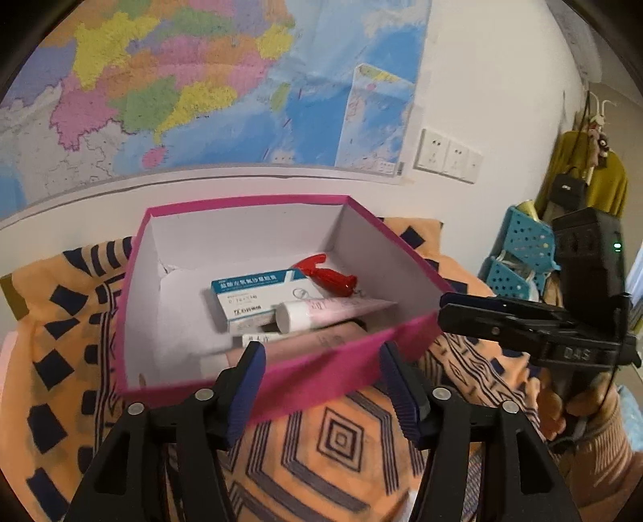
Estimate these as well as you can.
The distance between the lens and the brownish-pink bottle at (306,341) is twenty-two centimetres.
The camera sees point (510,231) at a depth of seventy-two centimetres.
The actual distance between the brownish-pink bottle at (306,341) and the magenta box at (322,370) is close to seven centimetres.
Ranking the magenta box at (322,370) and the blue-and-white medicine carton at (257,295) by depth, the farther comes out as the blue-and-white medicine carton.
The extra depth of point (267,138) over point (310,307) is six centimetres.
From the blue-and-white medicine carton at (257,295) to the pink tube at (322,311) it is seven centimetres.
From the lens, the pink tube at (322,311) is about twenty-five centimetres away.
